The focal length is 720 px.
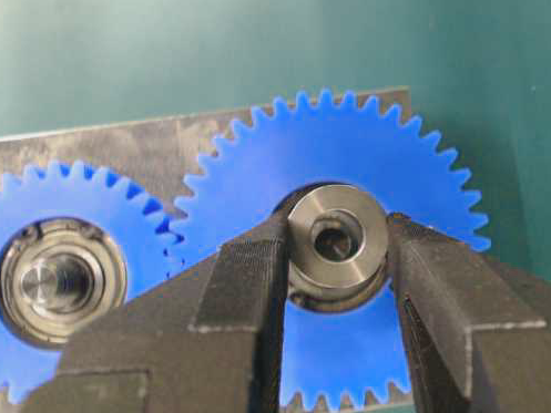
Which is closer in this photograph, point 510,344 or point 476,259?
point 510,344

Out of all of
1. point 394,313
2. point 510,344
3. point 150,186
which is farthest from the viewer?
point 150,186

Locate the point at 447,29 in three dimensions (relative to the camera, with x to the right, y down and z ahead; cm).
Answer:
(6.2, -6.4, 25.8)

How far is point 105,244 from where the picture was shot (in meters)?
0.19

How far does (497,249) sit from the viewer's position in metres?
0.25

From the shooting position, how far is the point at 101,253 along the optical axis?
0.19 meters

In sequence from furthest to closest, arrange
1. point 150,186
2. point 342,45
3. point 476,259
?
point 342,45 → point 150,186 → point 476,259

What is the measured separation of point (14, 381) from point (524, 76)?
0.19m

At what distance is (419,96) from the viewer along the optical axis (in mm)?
255

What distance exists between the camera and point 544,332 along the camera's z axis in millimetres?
88

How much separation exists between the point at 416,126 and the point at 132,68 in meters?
0.12

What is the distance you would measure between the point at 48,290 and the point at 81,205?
26 millimetres

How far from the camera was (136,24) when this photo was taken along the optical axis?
26.0 cm

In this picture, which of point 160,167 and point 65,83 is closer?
point 160,167

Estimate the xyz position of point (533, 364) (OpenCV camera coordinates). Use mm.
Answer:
(29, 18, 80)

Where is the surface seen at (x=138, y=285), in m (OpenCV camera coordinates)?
(-0.035, 0.020, 0.187)

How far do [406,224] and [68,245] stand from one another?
9.4cm

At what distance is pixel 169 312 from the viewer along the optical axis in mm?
97

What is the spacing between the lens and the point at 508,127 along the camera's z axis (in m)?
0.25

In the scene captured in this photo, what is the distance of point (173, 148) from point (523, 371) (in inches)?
6.63

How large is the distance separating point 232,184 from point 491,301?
10.2 cm

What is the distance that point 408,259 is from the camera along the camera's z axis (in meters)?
0.13
